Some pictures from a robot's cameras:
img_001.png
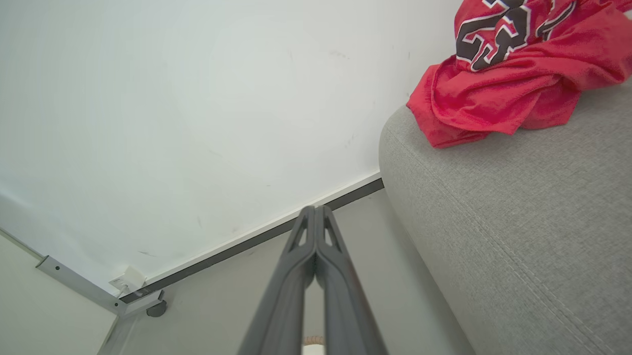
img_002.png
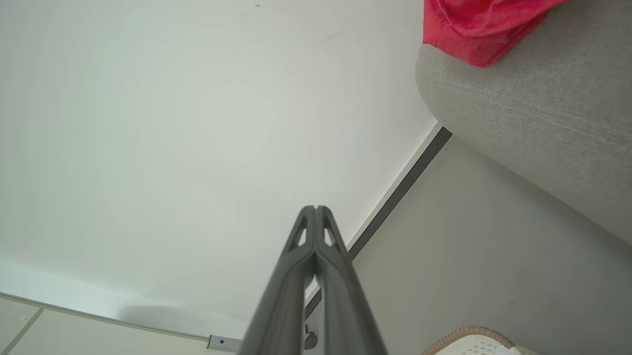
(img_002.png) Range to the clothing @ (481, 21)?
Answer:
approximately 19.7 centimetres
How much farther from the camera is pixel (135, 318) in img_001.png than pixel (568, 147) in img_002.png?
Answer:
69.9 centimetres
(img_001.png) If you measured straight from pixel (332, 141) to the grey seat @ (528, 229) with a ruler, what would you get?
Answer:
approximately 57.4 centimetres
